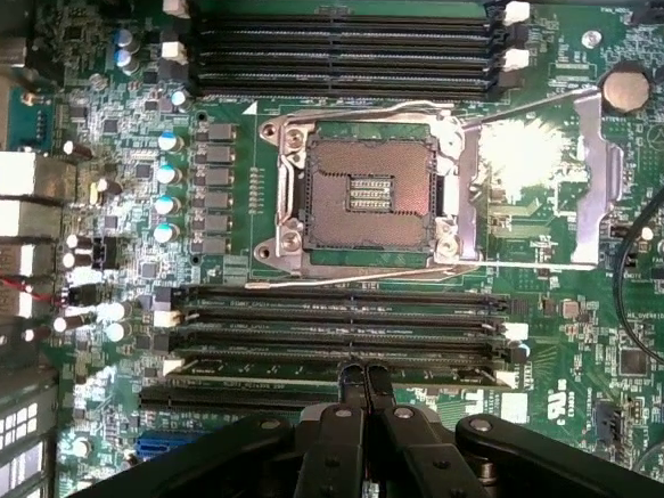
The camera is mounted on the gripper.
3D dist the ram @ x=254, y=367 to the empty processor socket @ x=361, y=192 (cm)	9.1
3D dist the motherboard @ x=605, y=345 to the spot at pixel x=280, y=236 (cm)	15.4
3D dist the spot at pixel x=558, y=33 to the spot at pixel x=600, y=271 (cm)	11.1
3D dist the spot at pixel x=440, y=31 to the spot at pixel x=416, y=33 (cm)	1.1
